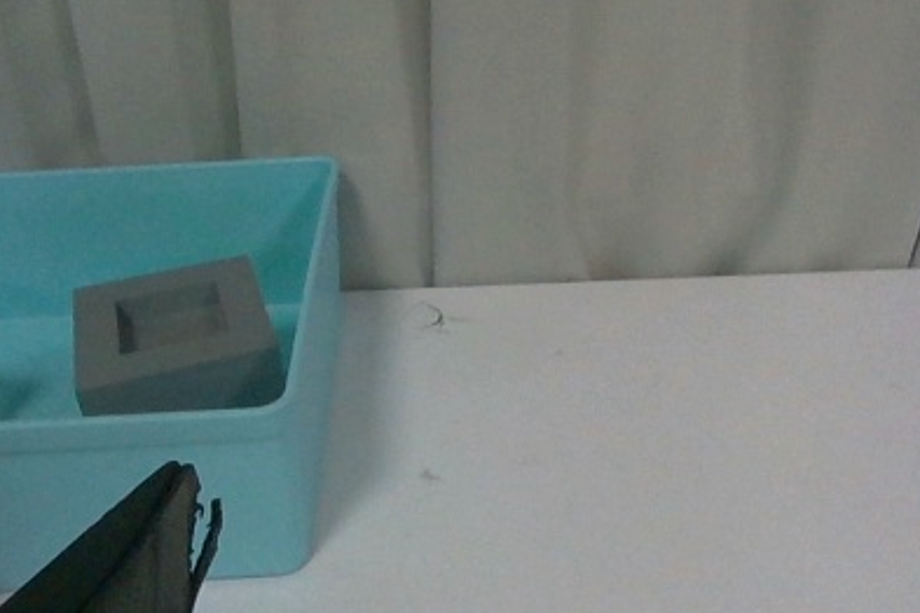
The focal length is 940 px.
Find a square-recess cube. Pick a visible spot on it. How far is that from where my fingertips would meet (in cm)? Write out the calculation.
Where the fingertips would meet: pixel (537, 471), depth ≈ 10.0 cm
Square-recess cube: pixel (176, 338), depth ≈ 45.0 cm
Ahead = object depth − fingertip depth = 45.0 − 10.0 = 35.0 cm
Right of the fingertips ≈ -14.7 cm
Down from the fingertips ≈ 1.4 cm
Distance = √(ahead² + right² + down²) = √(35.0² + (-14.7)² + 1.4²) = 38.0 cm
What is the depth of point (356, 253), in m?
0.605
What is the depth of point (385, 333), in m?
0.574
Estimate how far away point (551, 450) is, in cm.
48.4
